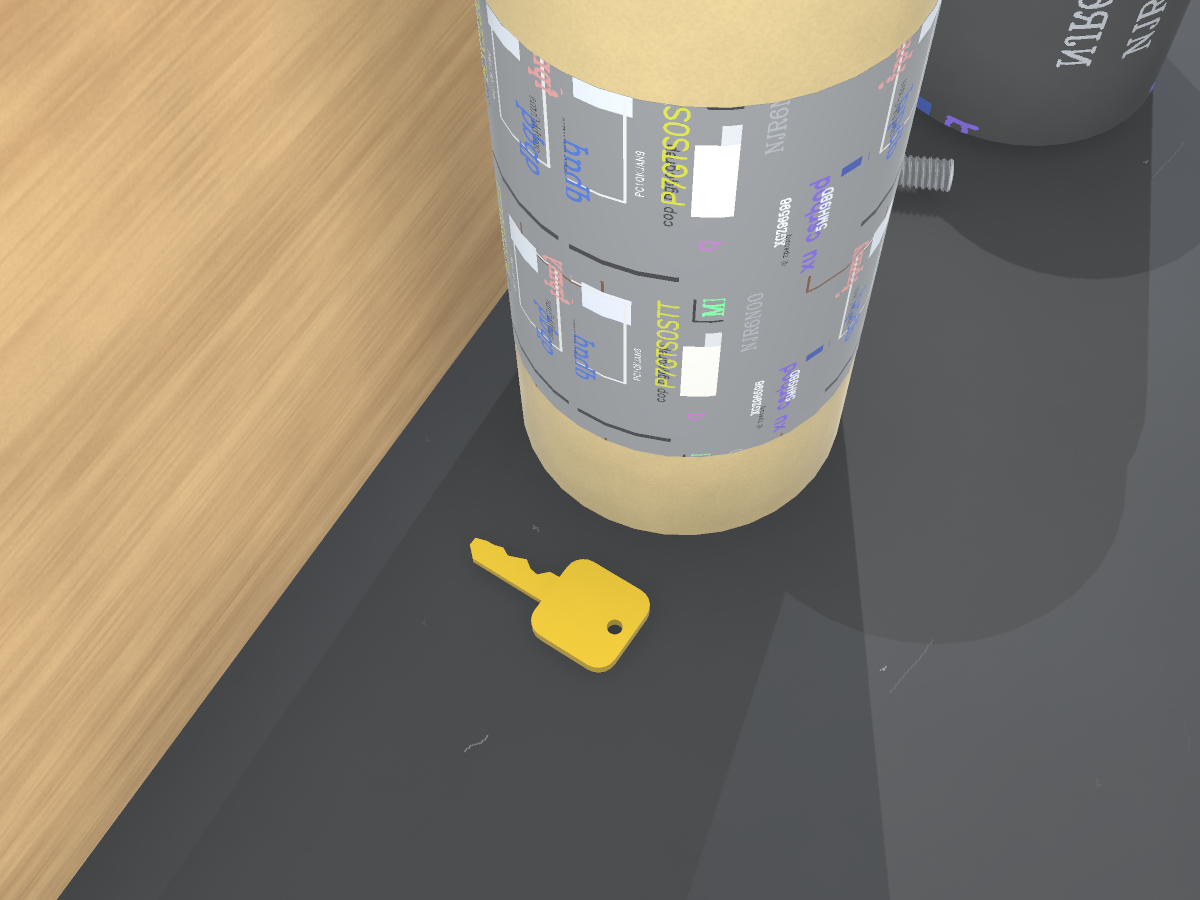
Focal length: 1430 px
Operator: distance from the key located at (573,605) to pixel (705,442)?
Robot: approximately 5.8 cm
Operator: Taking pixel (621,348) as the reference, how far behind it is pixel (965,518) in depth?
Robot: approximately 6.8 cm
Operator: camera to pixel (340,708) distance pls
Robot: approximately 35.0 cm
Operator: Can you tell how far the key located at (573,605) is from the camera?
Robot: approximately 36.0 cm
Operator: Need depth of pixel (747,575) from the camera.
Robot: approximately 36.7 cm
